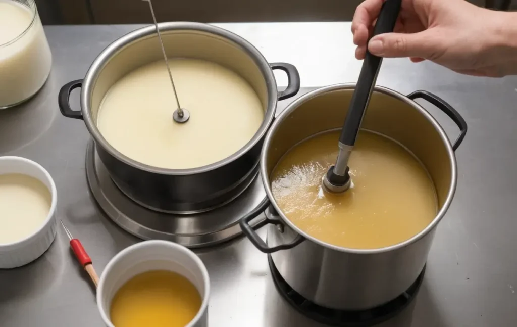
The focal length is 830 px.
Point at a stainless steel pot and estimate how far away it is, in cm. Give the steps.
Position in the image: (193, 179)
Edge pixels: (168, 211), (191, 22)
Size in pixels = √((191 − 168)² + (211 − 22)²) = 190 px
True size ≈ 22.6 cm
Distance = focal length × true size ÷ size in pixels = 830 × 22.6 ÷ 190 = 98.7 cm
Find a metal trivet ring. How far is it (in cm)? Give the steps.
Position in the image: (168, 222)
Edge pixels: (92, 194), (258, 226)
Size in pixels = √((258 − 92)² + (226 − 194)²) = 169 px
True size ≈ 20.3 cm
Distance = focal length × true size ÷ size in pixels = 830 × 20.3 ÷ 169 = 99.7 cm
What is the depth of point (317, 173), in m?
0.968
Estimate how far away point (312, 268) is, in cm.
85.7
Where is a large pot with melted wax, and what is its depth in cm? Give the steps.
Position in the image: (374, 203)
Edge pixels: (312, 301), (399, 93)
Size in pixels = √((399 − 312)² + (301 − 93)²) = 225 px
True size ≈ 25.2 cm
Distance = focal length × true size ÷ size in pixels = 830 × 25.2 ÷ 225 = 93.0 cm
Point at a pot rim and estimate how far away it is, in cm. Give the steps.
Position in the image: (385, 92)
Edge pixels: (266, 138), (452, 194)
Size in pixels = √((452 − 266)² + (194 − 138)²) = 194 px
True size ≈ 20.7 cm
Distance = focal length × true size ÷ size in pixels = 830 × 20.7 ÷ 194 = 88.6 cm
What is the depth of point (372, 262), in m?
0.819
